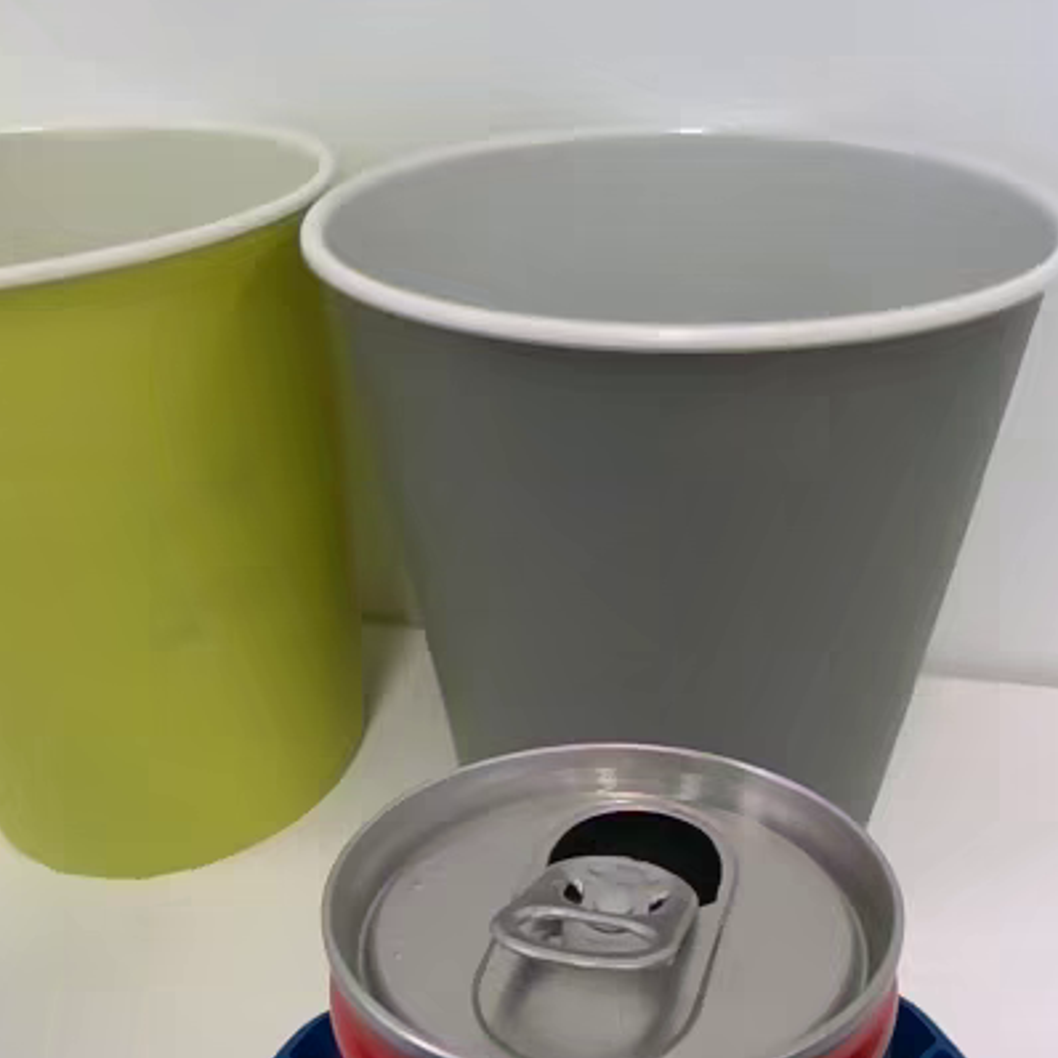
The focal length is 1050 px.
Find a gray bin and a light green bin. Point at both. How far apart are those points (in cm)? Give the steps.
Gray bin: at (684, 493), depth ≈ 24.0 cm
Light green bin: at (139, 493), depth ≈ 30.0 cm
Gap across the image ≈ 15.3 cm
Depth gap = 30.0 - 24.0 = 6.0 cm
Distance = sqrt(gap across the image^2 + depth gap^2) = sqrt(15.3^2 + 6.0^2) = 16.4 cm
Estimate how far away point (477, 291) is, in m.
0.361
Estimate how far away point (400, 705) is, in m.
0.481
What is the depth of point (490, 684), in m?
0.308
